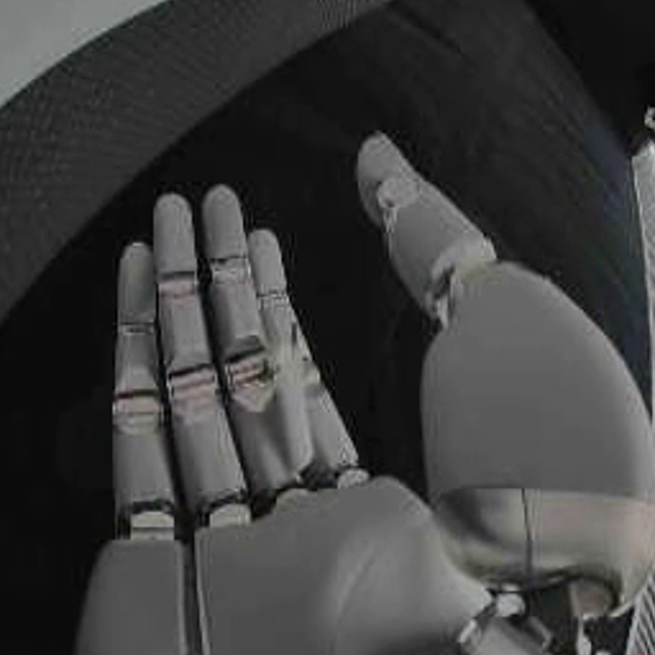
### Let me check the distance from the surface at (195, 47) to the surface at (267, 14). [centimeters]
9.4 cm

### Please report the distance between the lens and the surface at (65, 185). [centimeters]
20.8 cm

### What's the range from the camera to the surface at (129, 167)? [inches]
10.5 in

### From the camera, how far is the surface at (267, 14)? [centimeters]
28.3 cm

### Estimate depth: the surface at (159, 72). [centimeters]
22.3 cm

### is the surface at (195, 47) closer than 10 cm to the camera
No

